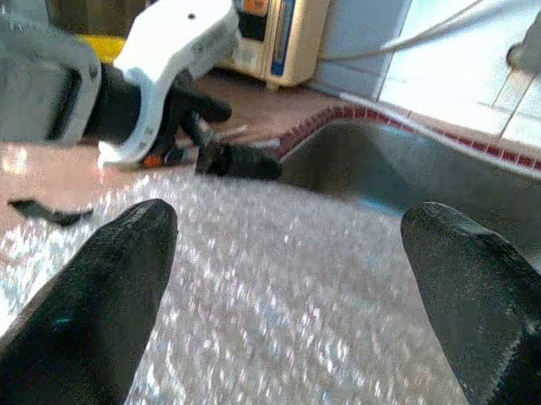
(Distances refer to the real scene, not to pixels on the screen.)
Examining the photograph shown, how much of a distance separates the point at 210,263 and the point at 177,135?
0.111 meters

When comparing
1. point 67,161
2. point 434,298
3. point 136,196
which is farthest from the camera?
point 67,161

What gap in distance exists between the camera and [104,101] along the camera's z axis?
192mm

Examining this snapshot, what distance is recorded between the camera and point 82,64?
0.559 feet

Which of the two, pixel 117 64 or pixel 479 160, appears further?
pixel 479 160

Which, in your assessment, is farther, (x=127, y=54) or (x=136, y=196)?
(x=127, y=54)

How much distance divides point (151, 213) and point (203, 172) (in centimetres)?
13.0

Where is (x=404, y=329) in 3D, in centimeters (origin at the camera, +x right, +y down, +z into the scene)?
(5.5, 5.3, 14.4)

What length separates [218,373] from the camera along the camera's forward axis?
0.123m

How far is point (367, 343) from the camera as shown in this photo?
5.42 inches

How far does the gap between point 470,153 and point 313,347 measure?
0.419 metres

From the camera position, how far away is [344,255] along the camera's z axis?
17.4 cm

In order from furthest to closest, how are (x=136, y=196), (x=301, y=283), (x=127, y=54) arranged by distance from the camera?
(x=127, y=54)
(x=136, y=196)
(x=301, y=283)

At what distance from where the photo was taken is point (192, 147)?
0.238 m

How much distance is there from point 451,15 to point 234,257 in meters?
0.499

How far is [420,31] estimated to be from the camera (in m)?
0.500

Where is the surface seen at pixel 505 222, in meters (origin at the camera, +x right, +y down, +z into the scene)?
(0.315, 0.027, 0.465)

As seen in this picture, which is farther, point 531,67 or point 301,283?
point 531,67

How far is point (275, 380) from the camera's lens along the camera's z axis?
12.3 cm

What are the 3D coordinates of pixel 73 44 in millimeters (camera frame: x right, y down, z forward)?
(-95, -76, 164)

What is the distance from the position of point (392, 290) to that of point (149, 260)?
120mm

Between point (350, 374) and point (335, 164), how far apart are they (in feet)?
1.341

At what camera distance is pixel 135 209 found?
0.088m
